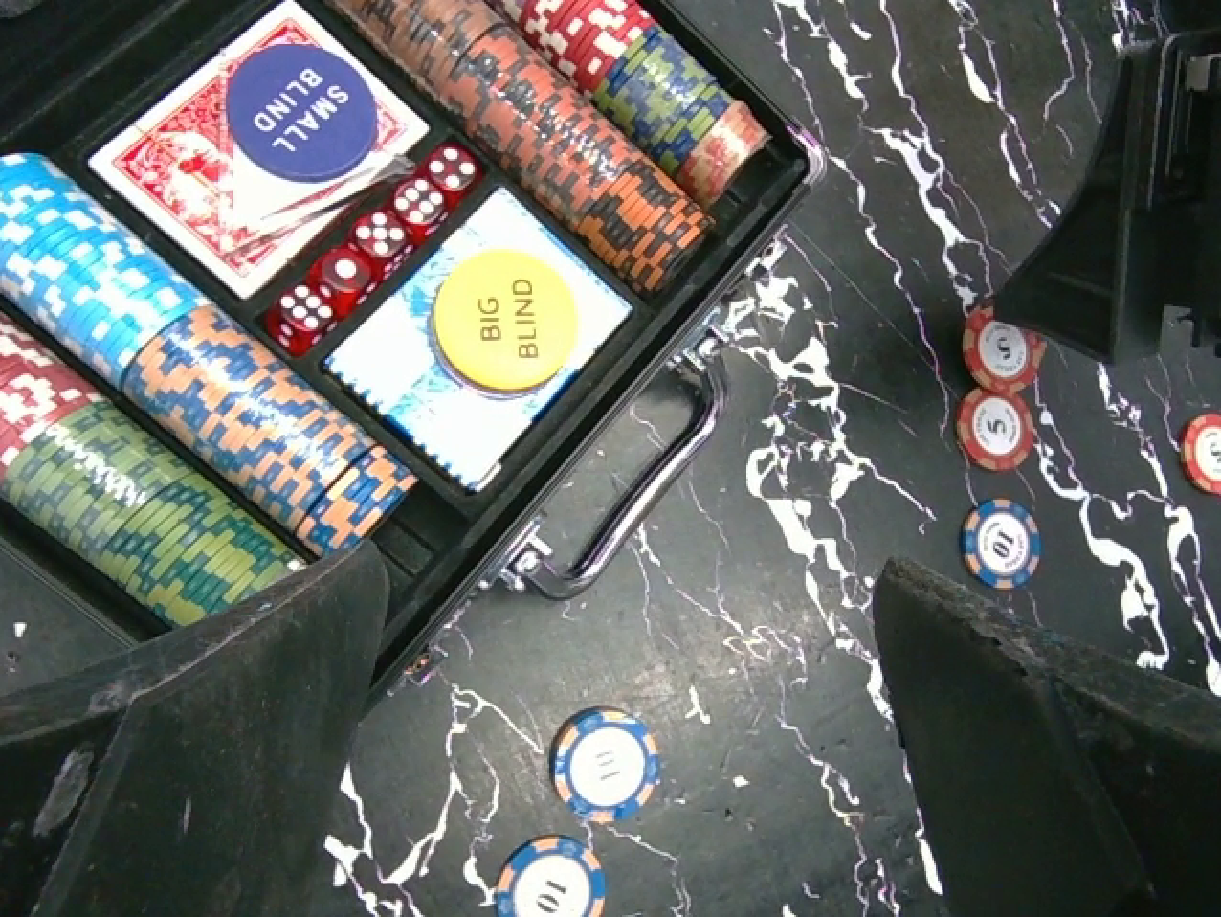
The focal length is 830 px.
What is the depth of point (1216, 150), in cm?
24.4
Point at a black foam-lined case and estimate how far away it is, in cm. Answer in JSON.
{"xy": [56, 71], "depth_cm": 25.0}
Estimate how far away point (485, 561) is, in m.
0.274
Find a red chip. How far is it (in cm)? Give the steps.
Location: (1210, 445)
Opposite edges: (1214, 414), (1214, 492)
Span in pixels = 492 - 414 = 78 px
Physical span ≈ 4.0 cm
Distance from the camera = focal length × physical span / span in pixels = 830 × 4.0 / 78 = 42.6 cm
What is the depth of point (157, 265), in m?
0.251
